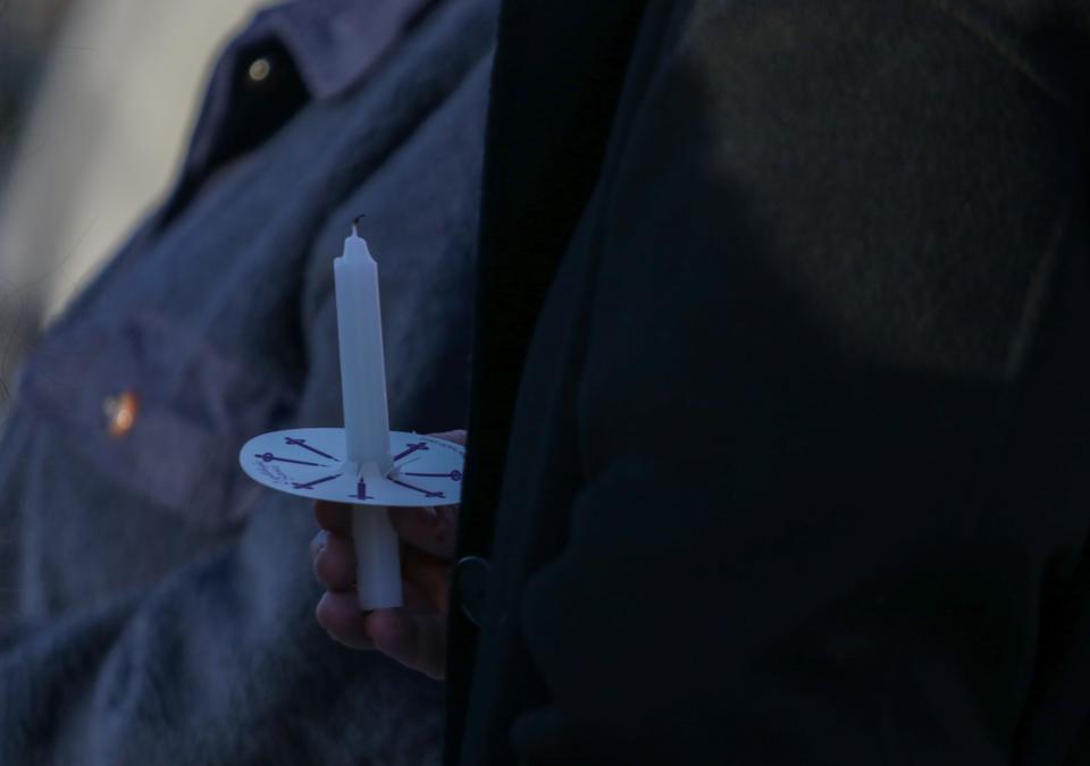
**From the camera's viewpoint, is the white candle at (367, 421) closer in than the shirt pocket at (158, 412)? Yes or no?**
yes

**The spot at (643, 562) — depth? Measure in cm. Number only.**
51.2

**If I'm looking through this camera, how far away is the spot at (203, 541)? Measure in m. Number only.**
0.934

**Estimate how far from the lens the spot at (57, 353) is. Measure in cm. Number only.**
99.5

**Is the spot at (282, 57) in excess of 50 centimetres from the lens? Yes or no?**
yes

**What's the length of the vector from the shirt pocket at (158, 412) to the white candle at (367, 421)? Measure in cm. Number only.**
35.5

